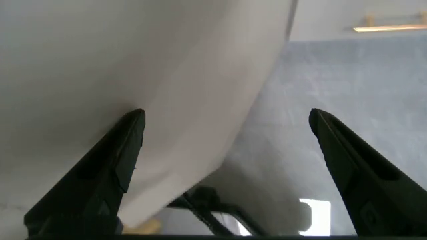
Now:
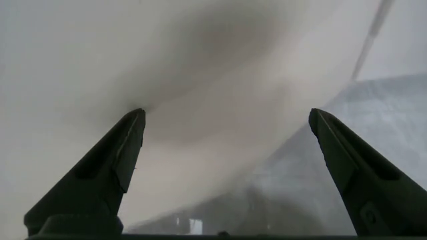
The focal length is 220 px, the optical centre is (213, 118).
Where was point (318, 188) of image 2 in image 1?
[250, 133]
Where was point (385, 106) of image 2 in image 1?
[307, 69]
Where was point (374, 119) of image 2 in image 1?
[298, 79]
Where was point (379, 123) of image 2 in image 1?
[301, 83]
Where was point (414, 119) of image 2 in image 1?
[325, 80]
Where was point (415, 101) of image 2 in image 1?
[327, 66]
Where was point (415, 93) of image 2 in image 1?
[328, 60]
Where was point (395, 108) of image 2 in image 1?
[313, 71]
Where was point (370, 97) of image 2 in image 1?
[297, 61]
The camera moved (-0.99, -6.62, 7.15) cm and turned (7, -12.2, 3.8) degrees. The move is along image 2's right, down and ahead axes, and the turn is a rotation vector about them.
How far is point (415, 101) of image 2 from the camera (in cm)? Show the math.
In image 1: (327, 66)
Lens distortion: small
Without the rotation = (327, 66) rotated by (-7, 12.2, -3.8) degrees = (387, 78)
Shift in x = 387 − 415 = -28 px
Pixels from centre = 387 − 213 = 174 px
Depth = (focal length × move right − pixels from centre × move ahead) / shift = (220 × (-0.99) − 174 × 7.15) / (-28) = (-217.8 − 1244.1) / (-28) = -1461.9 / (-28) = 52.2 cm
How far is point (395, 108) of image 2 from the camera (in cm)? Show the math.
In image 1: (313, 71)
Lens distortion: small
Without the rotation = (313, 71) rotated by (-7, 12.2, -3.8) degrees = (370, 86)
Shift in x = 370 − 395 = -25 px
Pixels from centre = 370 − 213 = 157 px
Depth = (focal length × move right − pixels from centre × move ahead) / shift = (220 × (-0.99) − 157 × 7.15) / (-25) = (-217.8 − 1122.55) / (-25) = -1340.35 / (-25) = 53.6 cm
